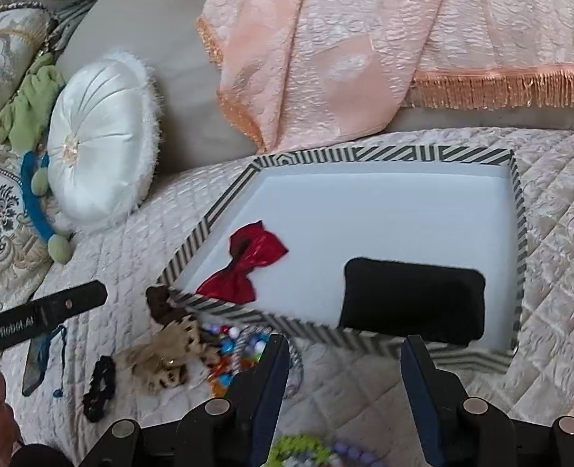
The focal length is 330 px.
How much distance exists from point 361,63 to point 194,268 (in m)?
0.34

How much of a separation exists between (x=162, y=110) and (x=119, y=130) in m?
0.10

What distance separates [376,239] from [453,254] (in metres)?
0.07

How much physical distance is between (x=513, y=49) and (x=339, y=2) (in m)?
0.24

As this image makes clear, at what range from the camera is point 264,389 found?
0.08 m

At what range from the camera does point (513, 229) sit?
0.753 ft

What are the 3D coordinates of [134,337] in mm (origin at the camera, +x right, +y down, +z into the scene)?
(-179, 113, 334)

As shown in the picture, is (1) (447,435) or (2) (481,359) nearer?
(1) (447,435)

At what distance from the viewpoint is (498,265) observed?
0.726ft

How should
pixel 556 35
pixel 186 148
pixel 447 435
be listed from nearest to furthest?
pixel 447 435 → pixel 556 35 → pixel 186 148

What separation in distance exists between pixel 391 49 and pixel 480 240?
0.27 metres

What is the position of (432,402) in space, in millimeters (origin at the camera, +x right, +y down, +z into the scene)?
(37, 44, 71)

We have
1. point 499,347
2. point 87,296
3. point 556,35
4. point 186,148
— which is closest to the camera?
point 499,347

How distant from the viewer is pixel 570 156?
277 millimetres

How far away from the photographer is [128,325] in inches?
14.02

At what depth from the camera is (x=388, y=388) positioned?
0.630 feet

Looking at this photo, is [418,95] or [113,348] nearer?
[113,348]

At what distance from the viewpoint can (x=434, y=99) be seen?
382 mm

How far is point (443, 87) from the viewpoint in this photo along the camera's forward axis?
361mm

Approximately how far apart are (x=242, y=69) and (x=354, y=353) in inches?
16.94

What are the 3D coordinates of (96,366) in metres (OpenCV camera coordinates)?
(-0.221, 0.140, 0.300)

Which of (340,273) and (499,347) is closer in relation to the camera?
(499,347)

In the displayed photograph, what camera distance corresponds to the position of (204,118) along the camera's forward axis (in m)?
0.61
